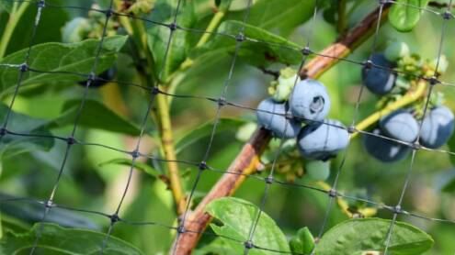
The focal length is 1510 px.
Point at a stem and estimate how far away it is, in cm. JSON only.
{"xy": [159, 114], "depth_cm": 38.9}
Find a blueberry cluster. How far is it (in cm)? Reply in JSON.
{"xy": [402, 119], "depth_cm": 37.9}
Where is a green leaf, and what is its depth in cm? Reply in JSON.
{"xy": [285, 5], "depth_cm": 38.6}
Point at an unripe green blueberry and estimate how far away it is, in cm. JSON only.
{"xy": [283, 84], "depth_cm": 36.6}
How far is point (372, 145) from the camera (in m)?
0.39
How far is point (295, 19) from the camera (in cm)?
39.3
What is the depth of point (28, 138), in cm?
39.3
